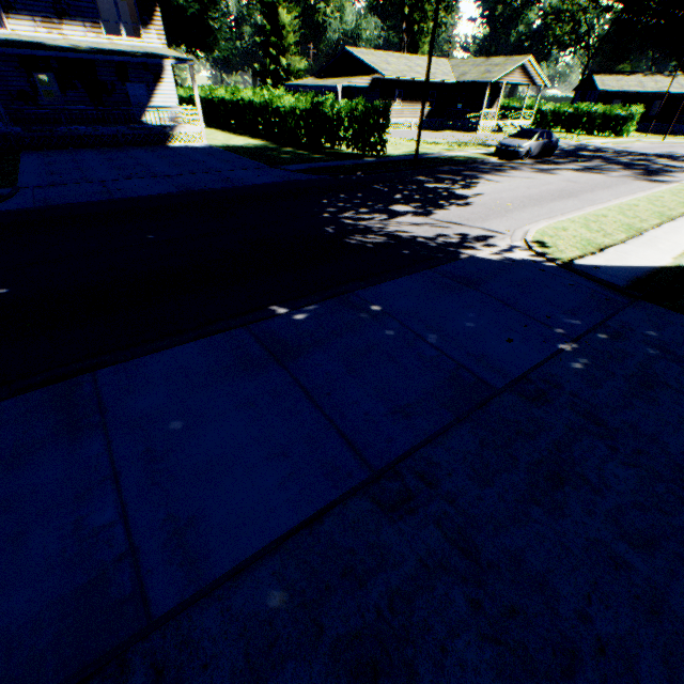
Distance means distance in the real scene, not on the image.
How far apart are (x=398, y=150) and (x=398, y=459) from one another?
82.6 ft

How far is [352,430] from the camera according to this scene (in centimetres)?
390

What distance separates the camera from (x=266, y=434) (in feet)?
12.4

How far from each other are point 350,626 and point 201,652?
103 cm

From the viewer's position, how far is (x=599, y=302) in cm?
659

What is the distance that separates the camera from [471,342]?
17.6 feet

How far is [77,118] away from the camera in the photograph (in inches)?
894

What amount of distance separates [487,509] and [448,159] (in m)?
21.6

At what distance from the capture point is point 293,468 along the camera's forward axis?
3.48 meters

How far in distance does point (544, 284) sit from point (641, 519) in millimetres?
4975

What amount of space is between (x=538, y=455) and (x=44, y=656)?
4.47 metres

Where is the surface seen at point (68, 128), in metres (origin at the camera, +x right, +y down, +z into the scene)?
(-15.27, -11.92, 19.12)

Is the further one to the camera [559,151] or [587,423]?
[559,151]

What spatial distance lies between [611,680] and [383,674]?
1541mm

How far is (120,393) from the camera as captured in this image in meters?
4.21

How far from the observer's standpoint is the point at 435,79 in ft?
114

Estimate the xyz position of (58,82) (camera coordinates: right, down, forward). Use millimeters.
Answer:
(-17799, -16257, 21453)

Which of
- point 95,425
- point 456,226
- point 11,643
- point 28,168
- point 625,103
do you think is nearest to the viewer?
point 11,643

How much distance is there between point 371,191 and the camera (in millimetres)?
13414

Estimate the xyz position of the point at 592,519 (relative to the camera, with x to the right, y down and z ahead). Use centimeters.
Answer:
(233, 165, 318)

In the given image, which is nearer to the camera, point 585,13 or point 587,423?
point 587,423

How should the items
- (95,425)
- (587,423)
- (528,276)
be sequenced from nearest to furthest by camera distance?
(95,425) → (587,423) → (528,276)

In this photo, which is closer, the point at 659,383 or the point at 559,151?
the point at 659,383
